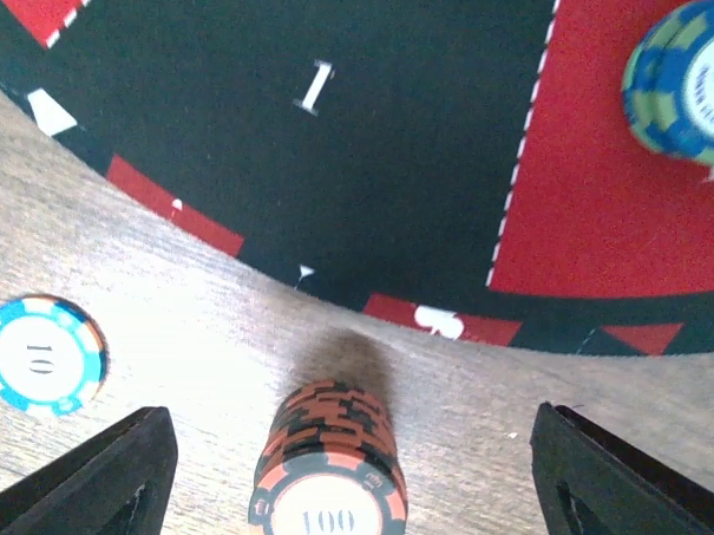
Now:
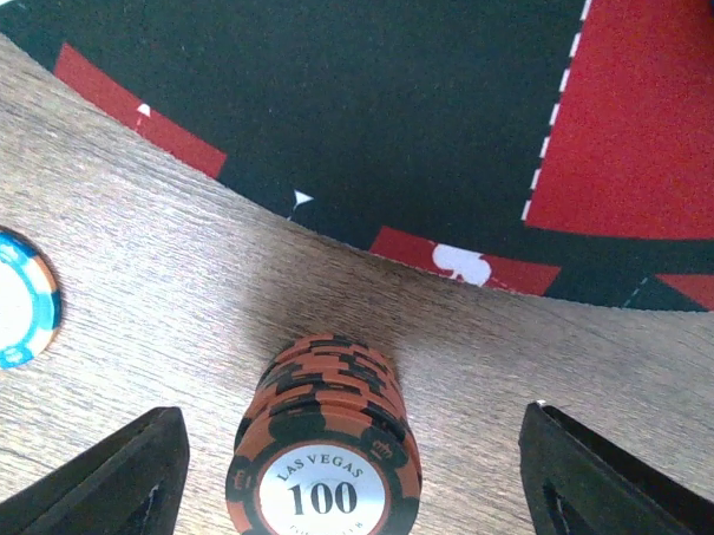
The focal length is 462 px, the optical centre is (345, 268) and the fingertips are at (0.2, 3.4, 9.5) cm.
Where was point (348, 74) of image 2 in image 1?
[341, 173]
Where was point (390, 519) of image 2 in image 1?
out of view
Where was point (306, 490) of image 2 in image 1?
[313, 515]
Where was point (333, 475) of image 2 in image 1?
[335, 502]
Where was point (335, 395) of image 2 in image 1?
[335, 437]
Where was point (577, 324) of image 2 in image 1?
[539, 369]
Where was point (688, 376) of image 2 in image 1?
[636, 410]
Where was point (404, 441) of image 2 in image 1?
[391, 473]
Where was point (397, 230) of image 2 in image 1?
[384, 296]
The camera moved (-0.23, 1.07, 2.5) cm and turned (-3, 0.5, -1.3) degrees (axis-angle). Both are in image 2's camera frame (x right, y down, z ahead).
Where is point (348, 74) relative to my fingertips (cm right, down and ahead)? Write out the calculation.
In image 1: (341, 173)
Lens distortion: small
With the camera's turn undone = (341, 173) rotated by (3, -0.5, 1.3) degrees = (339, 147)
Disparity in y = 147 - 74 = 73 px
Pixels from centre = 147 - 268 = -121 px
Depth = (focal length × move down - pixels from centre × move ahead) / disparity = (462 × 1.07 - (-121) × 2.5) / 73 = (494.34 - (-302.5)) / 73 = 796.84 / 73 = 10.9 cm
Right of the camera = (x - centre x) × depth / focal length = (348 - 345) × 10.9 / 462 = 0.1 cm
Down from the camera = (y - centre y) × depth / focal length = (74 - 268) × 10.9 / 462 = -4.6 cm
Offset = (right, down, depth) - fingertips = (0.1, -4.6, 10.9) - (0.2, 3.4, 9.5) = (-0.1, -8.0, 1.4) cm
Between the fingers? no
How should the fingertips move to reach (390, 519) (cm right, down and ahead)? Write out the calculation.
In image 1: out of view, so can't triangulate
Depth ≈ 9.3 cm
Right of the camera = (x - centre x) × depth / focal length = (390 - 345) × 9.3 / 462 = 0.9 cm
Down from the camera = (y - centre y) × depth / focal length = (519 - 268) × 9.3 / 462 = 5.1 cm
Offset = (right, down, depth) - fingertips = (0.9, 5.1, 9.3) - (0.2, 3.4, 9.5) = (0.7, 1.7, -0.2) cm
Between the fingers? maybe
